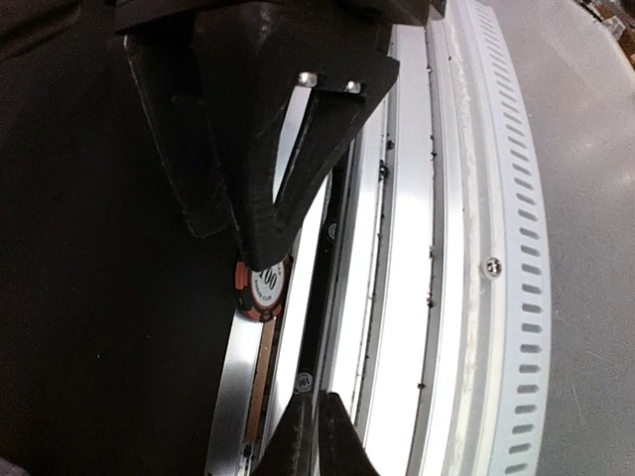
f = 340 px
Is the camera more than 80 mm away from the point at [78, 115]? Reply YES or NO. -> YES
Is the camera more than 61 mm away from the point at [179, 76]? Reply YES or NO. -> YES
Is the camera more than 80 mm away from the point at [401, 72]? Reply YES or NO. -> YES
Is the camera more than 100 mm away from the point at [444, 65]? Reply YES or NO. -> YES
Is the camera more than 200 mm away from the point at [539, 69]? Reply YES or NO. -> YES
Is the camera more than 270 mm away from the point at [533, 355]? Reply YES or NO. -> NO
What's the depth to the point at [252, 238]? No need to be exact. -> From where the picture was taken, the point at [252, 238] is about 95 mm away.
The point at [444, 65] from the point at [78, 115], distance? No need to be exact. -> From the point at [444, 65] to the point at [78, 115] it is 223 mm.
